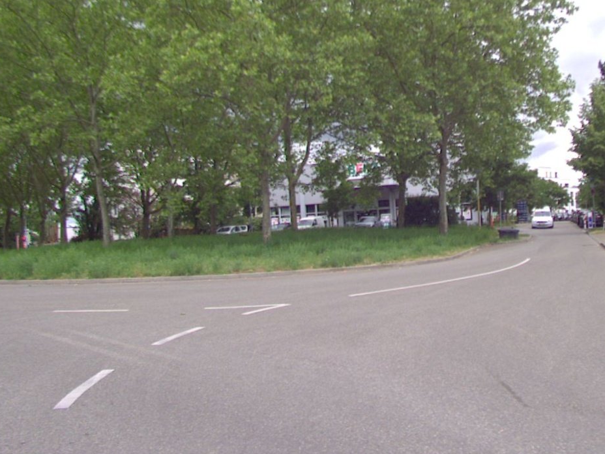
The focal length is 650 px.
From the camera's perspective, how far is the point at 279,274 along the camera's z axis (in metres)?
19.0

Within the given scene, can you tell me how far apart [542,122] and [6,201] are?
52496mm

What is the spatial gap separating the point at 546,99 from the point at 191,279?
1972 cm

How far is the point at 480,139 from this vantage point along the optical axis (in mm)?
35173

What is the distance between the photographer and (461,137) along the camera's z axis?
41419 millimetres

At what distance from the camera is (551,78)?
30.6 m

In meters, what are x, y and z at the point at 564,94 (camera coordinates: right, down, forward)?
(12.67, -6.23, 30.09)

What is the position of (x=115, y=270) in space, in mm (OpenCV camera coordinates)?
(-5424, 1235, 20032)

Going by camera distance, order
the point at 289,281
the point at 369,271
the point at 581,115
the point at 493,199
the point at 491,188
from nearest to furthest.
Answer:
the point at 289,281
the point at 369,271
the point at 581,115
the point at 491,188
the point at 493,199

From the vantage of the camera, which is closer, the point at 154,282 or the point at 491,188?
the point at 154,282

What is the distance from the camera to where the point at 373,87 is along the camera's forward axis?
100 ft

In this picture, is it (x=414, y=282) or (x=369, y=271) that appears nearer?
(x=414, y=282)

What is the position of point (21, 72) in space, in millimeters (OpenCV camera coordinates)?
(-12640, -6868, 31203)

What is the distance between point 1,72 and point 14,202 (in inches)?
1139

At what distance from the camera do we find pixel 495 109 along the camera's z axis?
94.7ft

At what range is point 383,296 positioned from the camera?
531 inches

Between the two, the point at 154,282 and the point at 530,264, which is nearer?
the point at 154,282

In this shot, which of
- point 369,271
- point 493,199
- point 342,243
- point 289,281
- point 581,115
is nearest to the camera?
point 289,281

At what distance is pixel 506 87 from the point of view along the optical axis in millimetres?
27643

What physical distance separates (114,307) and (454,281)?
8061 millimetres

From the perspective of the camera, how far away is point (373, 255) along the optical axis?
23844 millimetres

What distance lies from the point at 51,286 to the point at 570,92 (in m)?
25.4

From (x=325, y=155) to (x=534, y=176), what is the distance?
16754mm
